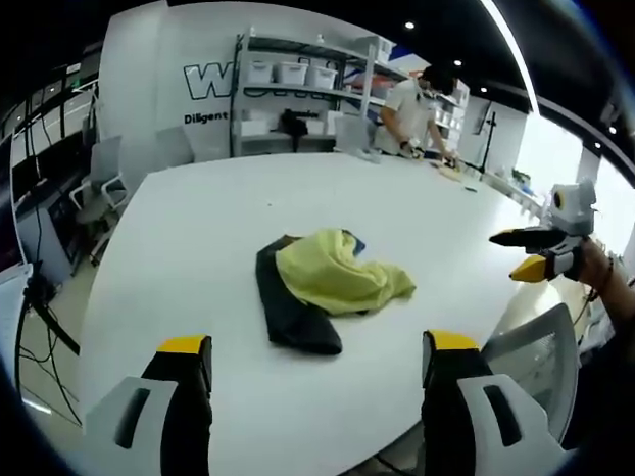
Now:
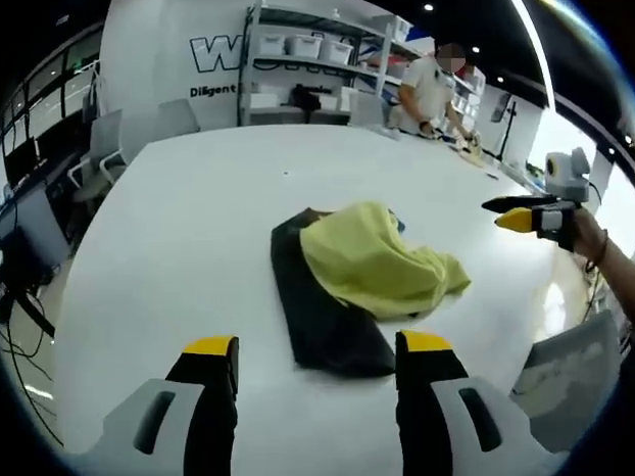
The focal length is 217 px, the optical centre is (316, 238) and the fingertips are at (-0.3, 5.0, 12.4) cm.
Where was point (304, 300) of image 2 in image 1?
[278, 302]
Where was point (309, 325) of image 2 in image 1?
[281, 319]
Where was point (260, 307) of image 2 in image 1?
[247, 308]
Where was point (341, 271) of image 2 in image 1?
[304, 281]
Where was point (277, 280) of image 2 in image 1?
[259, 288]
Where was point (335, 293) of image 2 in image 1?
[300, 296]
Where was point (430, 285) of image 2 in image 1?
[372, 289]
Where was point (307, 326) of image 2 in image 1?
[280, 320]
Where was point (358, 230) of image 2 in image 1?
[316, 251]
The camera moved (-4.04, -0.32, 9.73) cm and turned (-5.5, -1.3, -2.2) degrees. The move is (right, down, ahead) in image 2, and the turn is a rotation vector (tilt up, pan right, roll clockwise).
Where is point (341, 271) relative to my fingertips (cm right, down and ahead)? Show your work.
In image 1: (304, 281)
Lens distortion: small
With the camera's turn undone = (304, 281) rotated by (5.5, 1.3, 2.2) degrees = (308, 259)
Shift in x = 308 - 341 = -33 px
Pixels from centre = 308 - 316 = -8 px
Depth = (focal length × move right - pixels from centre × move ahead) / shift = (217 × (-4.04) - (-8) × 9.73) / (-33) = (-876.68 - (-77.84)) / (-33) = -798.84 / (-33) = 24.2 cm
Right of the camera = (x - centre x) × depth / focal length = (341 - 316) × 24.2 / 217 = 2.8 cm
Down from the camera = (y - centre y) × depth / focal length = (271 - 238) × 24.2 / 217 = 3.7 cm
Offset = (right, down, depth) - fingertips = (2.8, 3.7, 24.2) - (-0.3, 5.0, 12.4) = (3.1, -1.3, 11.8) cm
Would closing now pinch that exact spot? no
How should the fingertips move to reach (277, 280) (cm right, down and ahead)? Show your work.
In image 1: (259, 288)
Lens distortion: too large to triangulate
Depth by eye ≈ 24.5 cm
Right of the camera ≈ -4.6 cm
Down from the camera ≈ 4.8 cm
Offset = (right, down, depth) - fingertips = (-4.6, 4.8, 24.5) - (-0.3, 5.0, 12.4) = (-4.3, -0.2, 12.1) cm
Would closing now pinch that exact spot? no
